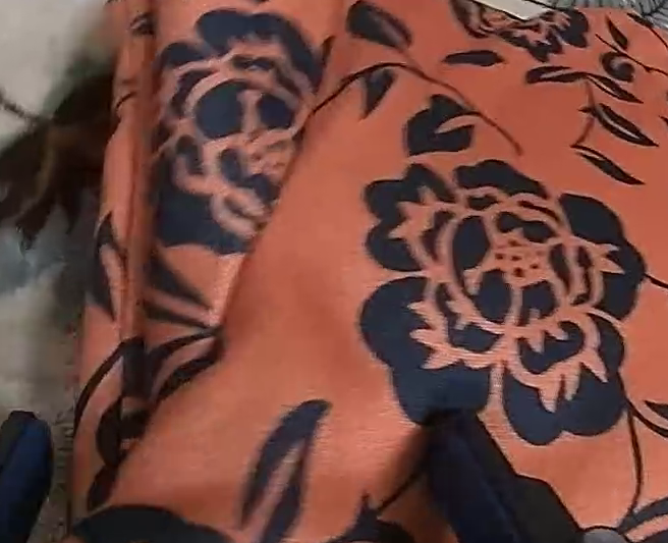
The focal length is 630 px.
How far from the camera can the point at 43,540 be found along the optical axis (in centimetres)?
11.0

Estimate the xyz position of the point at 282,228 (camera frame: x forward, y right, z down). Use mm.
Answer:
(117, -10, -8)

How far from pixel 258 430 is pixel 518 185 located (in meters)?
0.088

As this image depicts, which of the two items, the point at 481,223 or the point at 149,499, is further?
the point at 481,223

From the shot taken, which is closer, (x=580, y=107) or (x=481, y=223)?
(x=481, y=223)

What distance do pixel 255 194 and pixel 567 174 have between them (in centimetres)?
8.5

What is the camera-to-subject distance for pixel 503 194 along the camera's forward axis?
0.464 ft

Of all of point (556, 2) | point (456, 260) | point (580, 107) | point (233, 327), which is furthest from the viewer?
point (556, 2)

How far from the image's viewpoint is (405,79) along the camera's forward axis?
6.07 inches

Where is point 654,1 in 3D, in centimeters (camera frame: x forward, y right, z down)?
(44.2, 27.8, -21.9)

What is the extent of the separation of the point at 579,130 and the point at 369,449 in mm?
119

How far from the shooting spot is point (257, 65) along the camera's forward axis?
5.31 inches

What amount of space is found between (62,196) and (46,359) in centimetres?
4.8

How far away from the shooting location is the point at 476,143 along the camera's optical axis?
0.149 metres

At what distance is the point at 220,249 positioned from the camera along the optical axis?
111 millimetres

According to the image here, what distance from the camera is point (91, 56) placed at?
18.6 cm

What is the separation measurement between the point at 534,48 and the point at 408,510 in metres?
0.160

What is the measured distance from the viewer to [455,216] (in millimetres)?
132

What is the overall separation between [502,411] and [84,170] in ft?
0.410

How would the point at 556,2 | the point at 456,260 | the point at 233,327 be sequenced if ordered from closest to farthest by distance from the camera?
1. the point at 233,327
2. the point at 456,260
3. the point at 556,2

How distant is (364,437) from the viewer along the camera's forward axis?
10.1cm

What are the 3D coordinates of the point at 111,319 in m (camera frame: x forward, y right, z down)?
(0.109, -0.041, 0.009)

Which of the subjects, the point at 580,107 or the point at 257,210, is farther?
the point at 580,107
